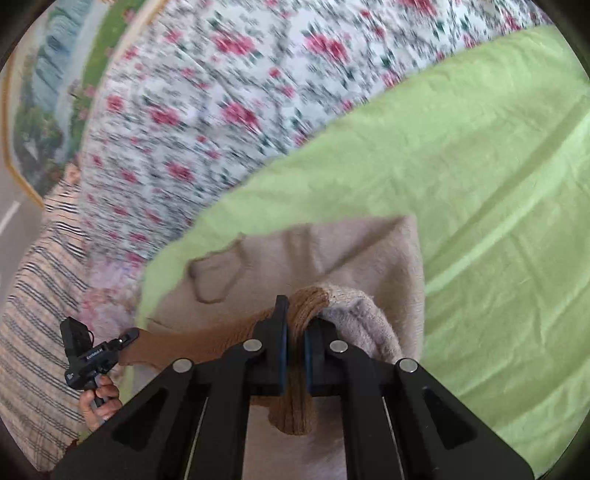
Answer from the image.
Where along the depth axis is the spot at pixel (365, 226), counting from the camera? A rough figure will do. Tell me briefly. Maybe 7 inches.
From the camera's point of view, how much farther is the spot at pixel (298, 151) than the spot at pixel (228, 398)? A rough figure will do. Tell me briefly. Close to 8 inches.
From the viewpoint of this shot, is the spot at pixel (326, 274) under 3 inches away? no
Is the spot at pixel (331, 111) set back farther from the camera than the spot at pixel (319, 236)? yes
